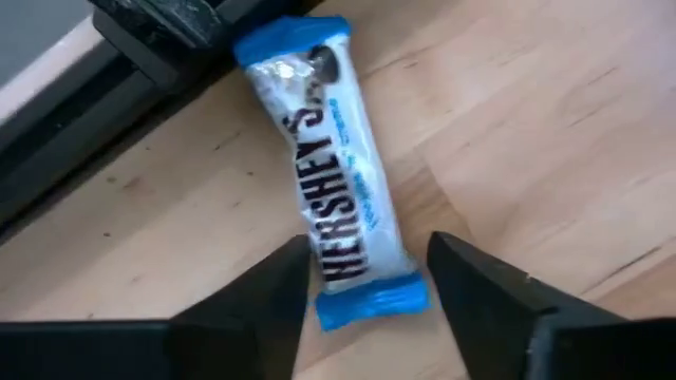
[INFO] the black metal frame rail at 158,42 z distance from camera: 91 mm
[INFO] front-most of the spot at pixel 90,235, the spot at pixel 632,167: The spot at pixel 632,167
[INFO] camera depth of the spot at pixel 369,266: 100 mm
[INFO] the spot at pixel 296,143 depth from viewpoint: 93 mm
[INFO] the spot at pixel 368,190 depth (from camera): 96 mm
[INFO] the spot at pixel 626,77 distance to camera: 94 mm
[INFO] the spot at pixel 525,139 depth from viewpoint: 99 mm
